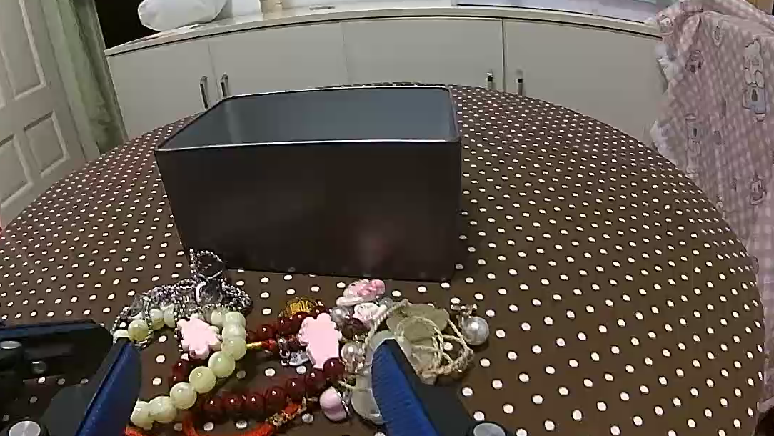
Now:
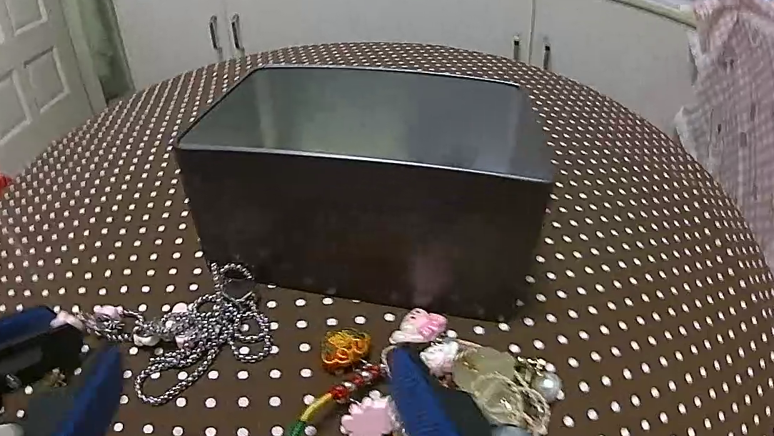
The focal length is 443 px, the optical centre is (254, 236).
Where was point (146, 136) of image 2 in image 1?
[139, 172]
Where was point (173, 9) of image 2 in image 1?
[166, 72]
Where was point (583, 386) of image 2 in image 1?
[523, 334]
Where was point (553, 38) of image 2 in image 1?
[525, 70]
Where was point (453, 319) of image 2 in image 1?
[398, 283]
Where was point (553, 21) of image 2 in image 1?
[523, 53]
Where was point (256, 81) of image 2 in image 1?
[228, 103]
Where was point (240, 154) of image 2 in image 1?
[204, 151]
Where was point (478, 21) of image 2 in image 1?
[451, 63]
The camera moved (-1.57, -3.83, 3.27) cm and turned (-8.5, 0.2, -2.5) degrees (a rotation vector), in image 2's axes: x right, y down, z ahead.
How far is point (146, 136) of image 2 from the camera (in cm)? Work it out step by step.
In image 1: (139, 172)
Lens distortion: small
Corrected for the turn = (139, 172) rotated by (8.5, -0.2, 2.5) degrees = (138, 98)
Shift in y = 98 - 136 = -38 px
Pixels from centre = 98 - 236 = -138 px
Depth = (focal length * move down - pixels from centre * move ahead) / shift = (443 * (-3.83) - (-138) * 3.27) / (-38) = (-1696.69 - (-451.26)) / (-38) = -1245.43 / (-38) = 32.8 cm
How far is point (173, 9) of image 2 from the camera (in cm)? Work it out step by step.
In image 1: (166, 72)
Lens distortion: too large to triangulate
Estimated depth ≈ 108.7 cm
